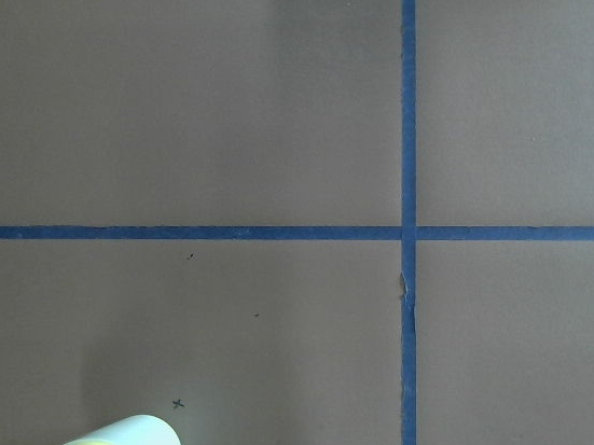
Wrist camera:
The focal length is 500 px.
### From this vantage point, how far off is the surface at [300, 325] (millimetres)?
Its depth is about 356 mm.

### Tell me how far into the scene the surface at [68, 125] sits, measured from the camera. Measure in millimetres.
380 mm, roughly.

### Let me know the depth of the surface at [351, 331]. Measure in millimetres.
It's about 354 mm away.

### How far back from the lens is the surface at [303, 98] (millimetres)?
About 371 mm from the camera.

